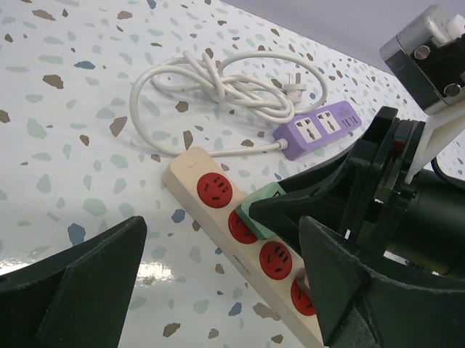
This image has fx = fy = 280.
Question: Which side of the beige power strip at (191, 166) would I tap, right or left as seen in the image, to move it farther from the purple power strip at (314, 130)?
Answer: Right

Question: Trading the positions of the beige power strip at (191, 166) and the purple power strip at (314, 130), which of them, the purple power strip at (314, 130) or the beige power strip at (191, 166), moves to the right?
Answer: The beige power strip

